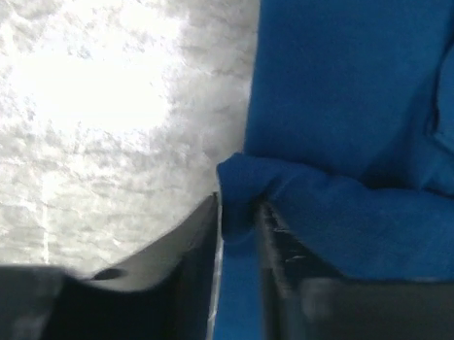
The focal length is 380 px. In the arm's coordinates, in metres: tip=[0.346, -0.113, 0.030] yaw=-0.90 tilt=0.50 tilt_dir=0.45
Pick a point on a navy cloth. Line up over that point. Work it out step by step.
Navy cloth: at (405, 139)
Spot straight below the gripper: (237, 205)
Error right in the image ≈ 0.070 m
Error up in the image ≈ 0.024 m
Image right, in the arm's axes = (cos(yaw), sin(yaw)) = (cos(-0.90), sin(-0.90)) = (0.622, -0.783)
Image up, in the arm's axes = (-sin(yaw), cos(yaw)) = (0.783, 0.622)
Move = error right × image right + error up × image up = 0.070 × (0.622, -0.783) + 0.024 × (0.783, 0.622) = (0.062, -0.040) m
Goal = tip + move = (0.346, -0.113) + (0.062, -0.040) = (0.408, -0.153) m
Distance to move = √(0.062² + (-0.040)²) = 0.074 m
Already lined up (within 0.02 m)? 0.074 ≥ 0.02, so no
